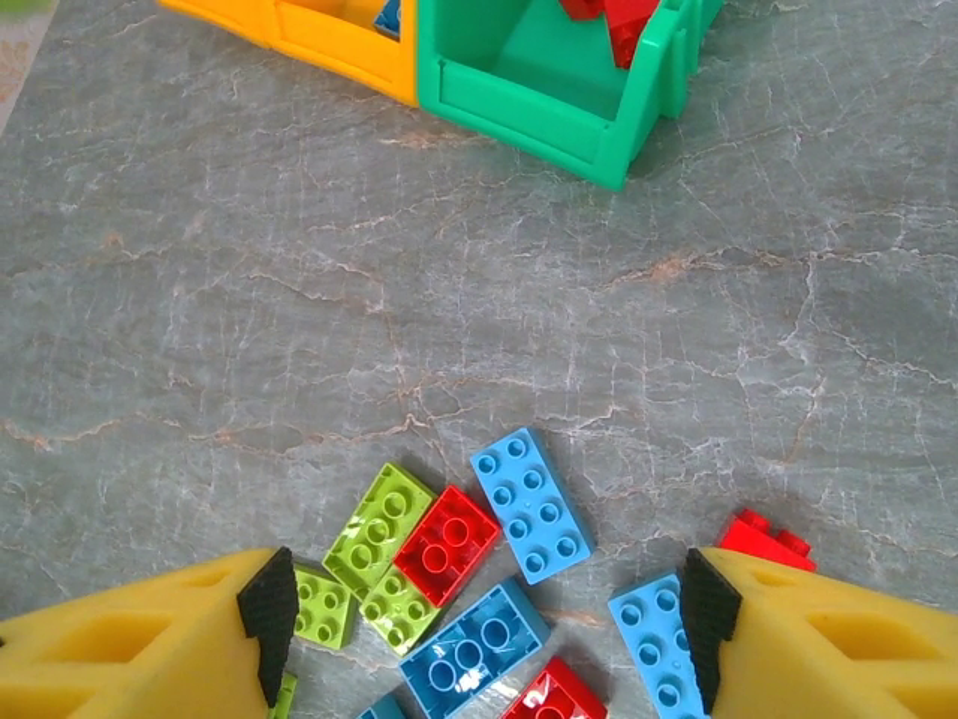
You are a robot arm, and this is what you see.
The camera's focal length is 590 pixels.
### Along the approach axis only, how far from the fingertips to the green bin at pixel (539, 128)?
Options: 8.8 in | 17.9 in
8.8 in

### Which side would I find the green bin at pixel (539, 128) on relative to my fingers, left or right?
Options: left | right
right

